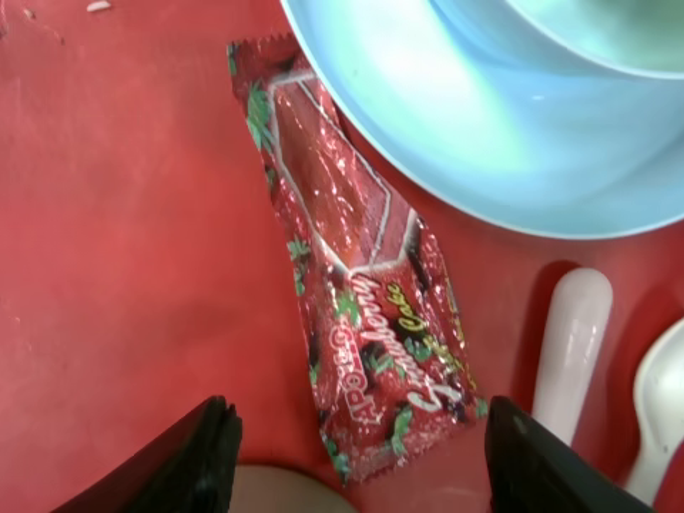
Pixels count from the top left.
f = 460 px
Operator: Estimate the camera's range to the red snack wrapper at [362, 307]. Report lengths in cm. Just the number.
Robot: 14.2
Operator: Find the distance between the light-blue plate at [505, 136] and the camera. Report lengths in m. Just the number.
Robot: 0.143
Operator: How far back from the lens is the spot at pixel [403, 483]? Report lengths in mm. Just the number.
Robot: 161
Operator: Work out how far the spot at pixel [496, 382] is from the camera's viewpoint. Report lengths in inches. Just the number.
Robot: 6.3
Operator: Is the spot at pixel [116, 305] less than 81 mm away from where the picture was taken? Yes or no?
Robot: no
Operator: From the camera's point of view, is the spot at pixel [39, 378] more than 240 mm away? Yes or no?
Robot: no
